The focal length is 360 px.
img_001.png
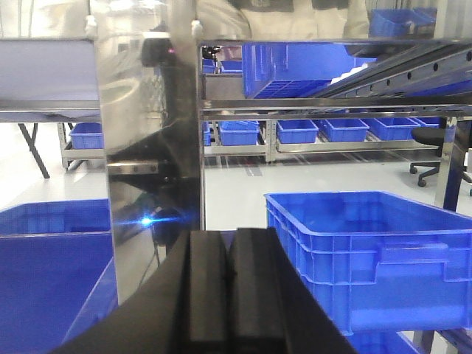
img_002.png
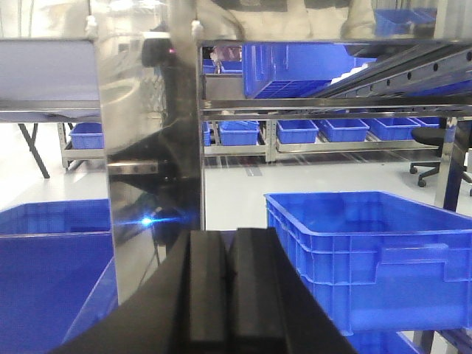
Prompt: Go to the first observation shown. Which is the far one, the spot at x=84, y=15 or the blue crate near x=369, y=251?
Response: The blue crate near x=369, y=251 is the farther one.

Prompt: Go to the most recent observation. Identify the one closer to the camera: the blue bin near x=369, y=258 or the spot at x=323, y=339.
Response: The spot at x=323, y=339 is the nearer one.

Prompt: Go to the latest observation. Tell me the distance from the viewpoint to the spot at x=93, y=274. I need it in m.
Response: Depth: 0.522 m.

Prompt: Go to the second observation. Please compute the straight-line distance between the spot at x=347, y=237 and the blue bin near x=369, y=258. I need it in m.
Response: It's about 0.038 m.

